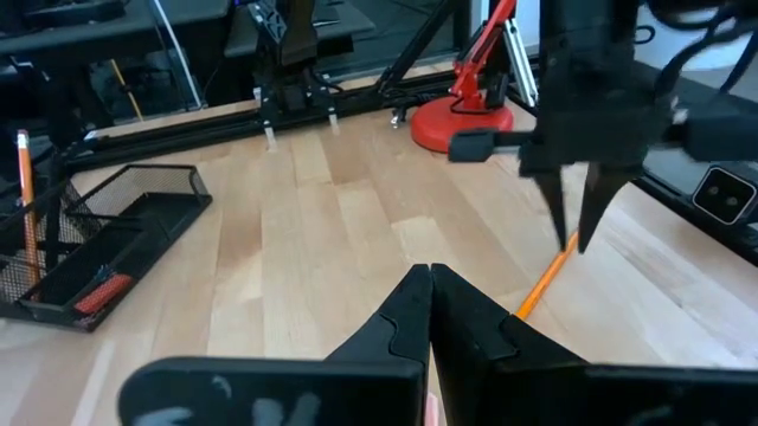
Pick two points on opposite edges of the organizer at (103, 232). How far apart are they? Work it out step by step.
Real size ≈ 21.4 cm
Opposite edges: (10, 317), (149, 165)
Apparent size = √((149 − 10)² + (317 − 165)²) = 206 px
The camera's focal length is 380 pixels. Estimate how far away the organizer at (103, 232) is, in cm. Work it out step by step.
Distance from the camera = focal length × real size ÷ apparent size = 380 × 21.4 ÷ 206 = 39.5 cm
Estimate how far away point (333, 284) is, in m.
0.359
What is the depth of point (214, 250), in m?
0.416
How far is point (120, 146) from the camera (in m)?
0.616
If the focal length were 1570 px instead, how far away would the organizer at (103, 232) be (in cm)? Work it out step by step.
Distance from the camera = focal length × real size ÷ apparent size = 1570 × 21.4 ÷ 206 = 163.1 cm
